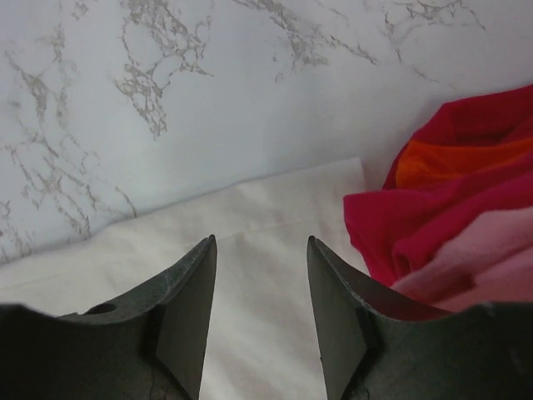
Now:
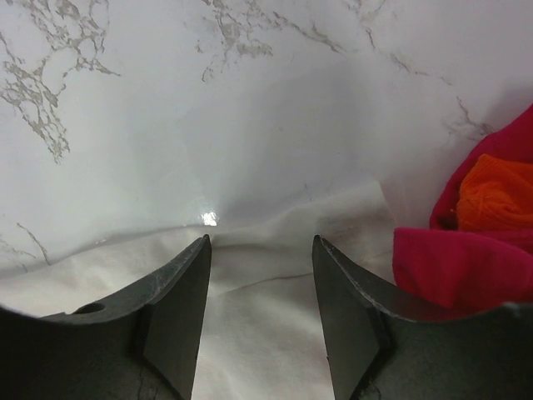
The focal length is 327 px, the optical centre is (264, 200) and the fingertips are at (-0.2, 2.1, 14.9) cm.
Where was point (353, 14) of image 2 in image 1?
[387, 39]
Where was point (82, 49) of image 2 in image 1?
[186, 56]
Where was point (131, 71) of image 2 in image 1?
[221, 73]
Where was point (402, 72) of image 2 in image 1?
[420, 79]
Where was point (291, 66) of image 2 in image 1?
[341, 73]
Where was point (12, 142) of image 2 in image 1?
[121, 124]
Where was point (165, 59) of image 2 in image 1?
[248, 65]
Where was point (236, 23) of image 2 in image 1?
[303, 42]
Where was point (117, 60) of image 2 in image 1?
[212, 64]
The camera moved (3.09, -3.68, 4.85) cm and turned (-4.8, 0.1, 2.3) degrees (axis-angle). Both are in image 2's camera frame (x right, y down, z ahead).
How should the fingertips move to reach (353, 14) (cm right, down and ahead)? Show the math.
Same point in image 1: (387, 39)
Lens distortion: small
Corrected for the turn = (387, 39) rotated by (4.8, -0.1, -2.3) degrees = (385, -2)
Shift in x = 385 - 353 = 32 px
Pixels from centre = 385 - 264 = 121 px
Depth = (focal length * move right - pixels from centre * move ahead) / shift = (327 * 3.09 - 121 * 4.85) / 32 = (1010.43 - 586.85) / 32 = 423.58 / 32 = 13.2 cm
Right of the camera = (x - centre x) * depth / focal length = (353 - 264) * 13.2 / 327 = 3.6 cm
Down from the camera = (y - centre y) * depth / focal length = (14 - 200) * 13.2 / 327 = -7.5 cm
From the fingertips = (right, down, depth) - fingertips = (3.6, -7.5, 13.2) - (-0.2, 2.1, 14.9) = (3.8, -9.6, -1.7) cm
Is that point where the fingertips would close? no
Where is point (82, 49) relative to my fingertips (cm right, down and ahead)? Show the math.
Same point in image 1: (186, 56)
Lens distortion: small
Corrected for the turn = (186, 56) rotated by (4.8, -0.1, -2.3) degrees = (176, 25)
Shift in x = 176 - 82 = 94 px
Pixels from centre = 176 - 264 = -88 px
Depth = (focal length * move right - pixels from centre * move ahead) / shift = (327 * 3.09 - (-88) * 4.85) / 94 = (1010.43 - (-426.8)) / 94 = 1437.23 / 94 = 15.3 cm
Right of the camera: about -8.7 cm
Down from the camera: about -7.2 cm
From the fingertips = (right, down, depth) - fingertips = (-8.7, -7.2, 15.3) - (-0.2, 2.1, 14.9) = (-8.5, -9.3, 0.4) cm
Is that point where the fingertips would close? no
